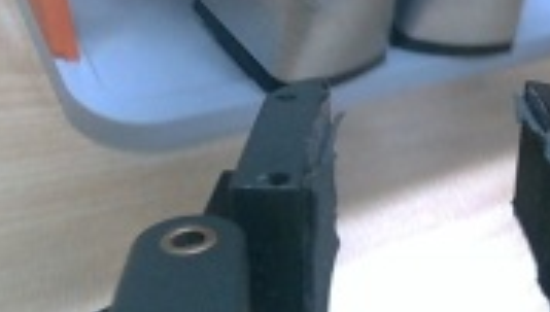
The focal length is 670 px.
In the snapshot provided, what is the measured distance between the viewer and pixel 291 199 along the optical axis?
0.08 m

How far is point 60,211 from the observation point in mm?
186

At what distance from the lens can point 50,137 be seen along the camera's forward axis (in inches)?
7.90

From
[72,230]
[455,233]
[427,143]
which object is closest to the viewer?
[72,230]

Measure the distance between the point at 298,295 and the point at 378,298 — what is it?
0.10m

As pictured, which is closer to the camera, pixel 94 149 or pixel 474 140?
pixel 94 149

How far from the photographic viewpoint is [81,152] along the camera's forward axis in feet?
0.65

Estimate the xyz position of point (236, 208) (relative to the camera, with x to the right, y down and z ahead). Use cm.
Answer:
(-0.4, 0.6, 8.4)

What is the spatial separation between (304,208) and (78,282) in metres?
0.11

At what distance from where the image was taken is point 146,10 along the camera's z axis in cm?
22.9

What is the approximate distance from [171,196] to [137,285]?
0.407 ft

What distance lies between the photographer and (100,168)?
0.20 meters

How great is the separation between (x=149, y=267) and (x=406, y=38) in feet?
0.59

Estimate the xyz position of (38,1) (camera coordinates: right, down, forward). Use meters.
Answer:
(-0.066, -0.044, 0.203)

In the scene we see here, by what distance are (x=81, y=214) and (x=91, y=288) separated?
0.073ft

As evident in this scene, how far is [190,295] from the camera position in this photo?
7.0 centimetres

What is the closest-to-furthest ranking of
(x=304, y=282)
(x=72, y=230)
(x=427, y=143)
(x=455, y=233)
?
1. (x=304, y=282)
2. (x=72, y=230)
3. (x=455, y=233)
4. (x=427, y=143)

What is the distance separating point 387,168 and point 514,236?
47 mm

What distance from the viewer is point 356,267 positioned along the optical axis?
0.19m

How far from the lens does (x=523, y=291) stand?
19.5 centimetres

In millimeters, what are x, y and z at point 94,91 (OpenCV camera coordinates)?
(-50, -18, 200)

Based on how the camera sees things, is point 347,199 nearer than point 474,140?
Yes
